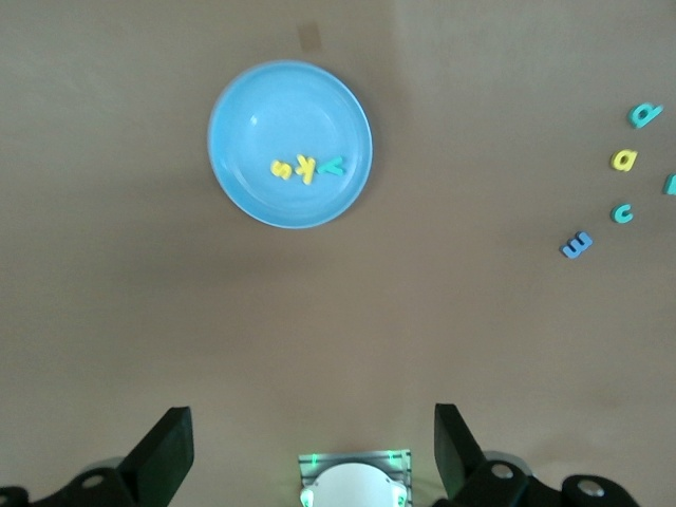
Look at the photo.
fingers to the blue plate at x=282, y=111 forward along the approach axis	35.8 centimeters.
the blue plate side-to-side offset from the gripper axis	Left 6.3 centimeters.
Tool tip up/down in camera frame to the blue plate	Up.
